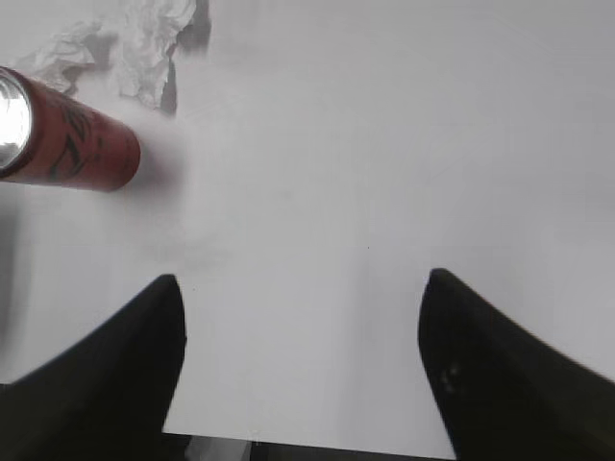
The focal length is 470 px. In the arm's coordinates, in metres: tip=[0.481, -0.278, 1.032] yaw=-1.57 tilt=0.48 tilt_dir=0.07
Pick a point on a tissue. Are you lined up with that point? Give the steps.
Tissue: pixel (64, 52)
Spot straight below the gripper: (310, 262)
Offset right in the picture ≈ -0.173 m
Offset up in the picture ≈ 0.152 m
Picture right, in the arm's axes = (cos(yaw), sin(yaw)) = (cos(-1.57), sin(-1.57)) = (0.001, -1.000)
Picture up, in the arm's axes = (-sin(yaw), cos(yaw)) = (1.000, 0.001)
Move = offset right × picture right + offset up × picture up = -0.173 × (0.001, -1.000) + 0.152 × (1.000, 0.001) = (0.152, 0.173) m
Target = tip + move = (0.481, -0.278) + (0.152, 0.173) = (0.633, -0.105) m
Length of the move = √(0.152² + 0.173²) = 0.230 m
Lined up (within 0.02 m)? 0.230 ≥ 0.02, so no
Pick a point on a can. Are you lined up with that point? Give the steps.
Can: pixel (59, 141)
Spot straight below the gripper: (310, 262)
Offset right in the picture ≈ -0.129 m
Offset up in the picture ≈ 0.070 m
Picture right, in the arm's axes = (cos(yaw), sin(yaw)) = (cos(-1.57), sin(-1.57)) = (0.001, -1.000)
Picture up, in the arm's axes = (-sin(yaw), cos(yaw)) = (1.000, 0.001)
Move = offset right × picture right + offset up × picture up = -0.129 × (0.001, -1.000) + 0.070 × (1.000, 0.001) = (0.070, 0.129) m
Target = tip + move = (0.481, -0.278) + (0.070, 0.129) = (0.551, -0.149) m
Length of the move = √(0.070² + 0.129²) = 0.147 m
Lined up (within 0.02 m)? 0.147 ≥ 0.02, so no
